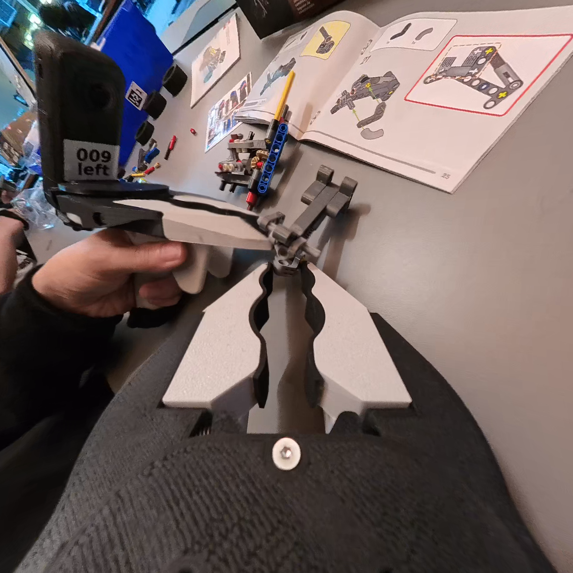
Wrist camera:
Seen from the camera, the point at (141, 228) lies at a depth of 5.6 in.
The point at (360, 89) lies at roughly 6.9 in from the camera.
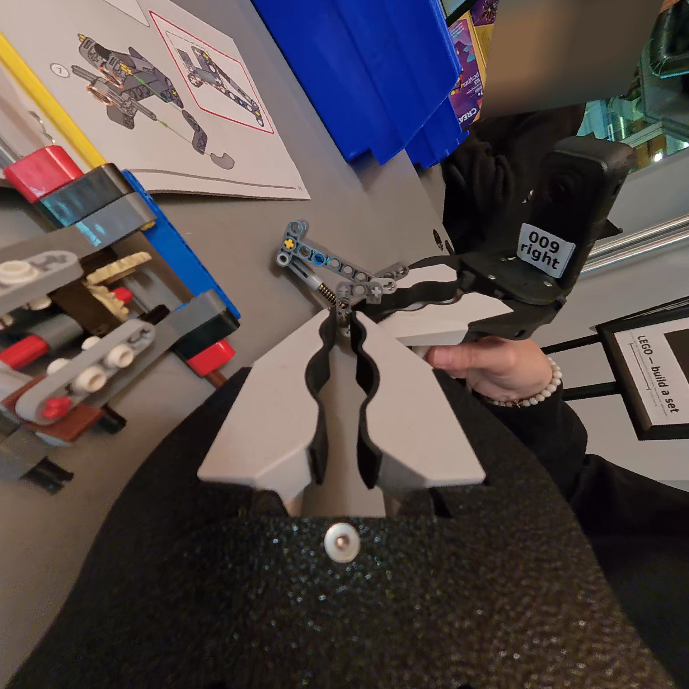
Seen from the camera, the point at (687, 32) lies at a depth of 115.2 in.
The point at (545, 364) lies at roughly 9.4 in from the camera.
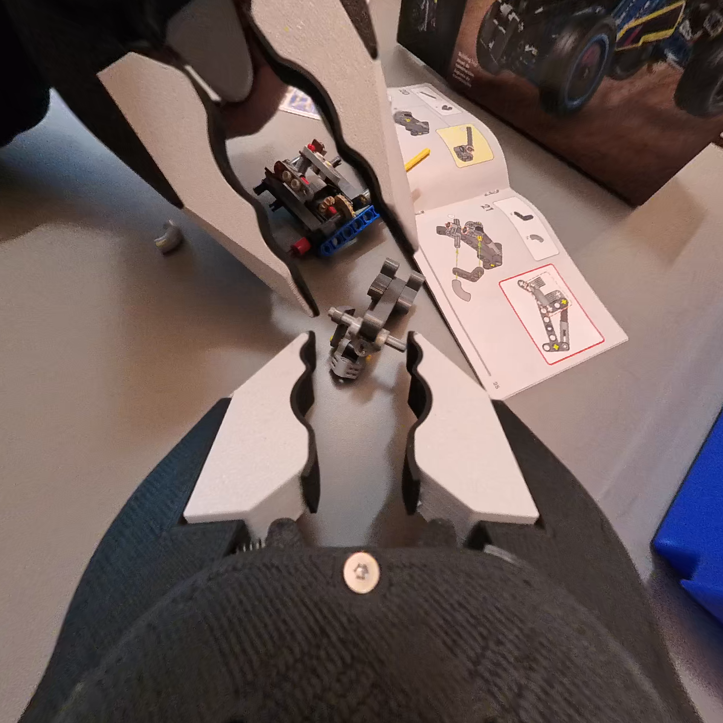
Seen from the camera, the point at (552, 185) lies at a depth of 9.2 in.
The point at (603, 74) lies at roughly 7.7 in from the camera.
